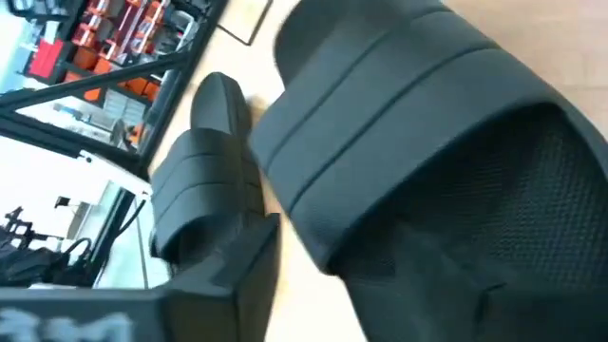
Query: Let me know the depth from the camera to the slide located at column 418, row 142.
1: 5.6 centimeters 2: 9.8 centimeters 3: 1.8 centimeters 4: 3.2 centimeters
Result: 2: 9.8 centimeters
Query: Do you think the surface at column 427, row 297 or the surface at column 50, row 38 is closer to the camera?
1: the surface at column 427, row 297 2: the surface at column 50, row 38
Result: 1: the surface at column 427, row 297
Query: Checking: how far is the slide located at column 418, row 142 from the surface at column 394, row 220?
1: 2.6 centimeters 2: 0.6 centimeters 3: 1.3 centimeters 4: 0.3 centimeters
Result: 1: 2.6 centimeters
